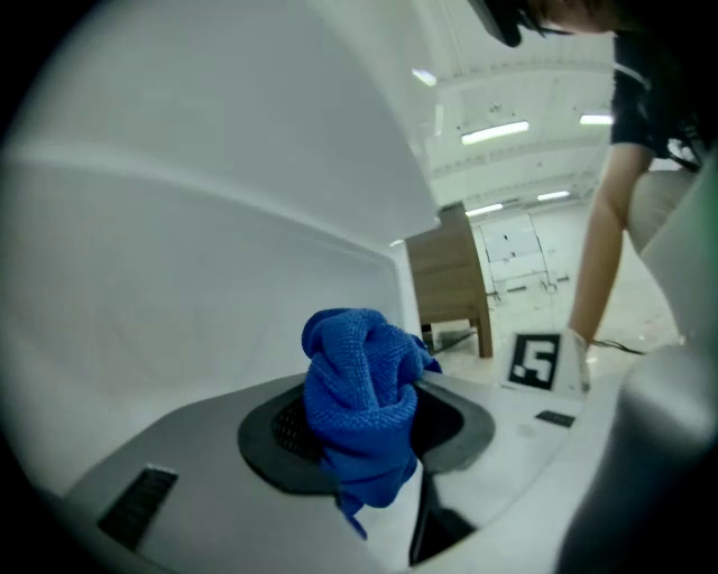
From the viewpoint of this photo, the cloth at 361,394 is 2.6 inches away.
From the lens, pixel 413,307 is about 6.1 inches away.
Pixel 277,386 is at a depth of 3.0 inches.
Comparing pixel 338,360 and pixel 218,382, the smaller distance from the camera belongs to pixel 338,360.
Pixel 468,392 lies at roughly 2.5 inches from the camera.
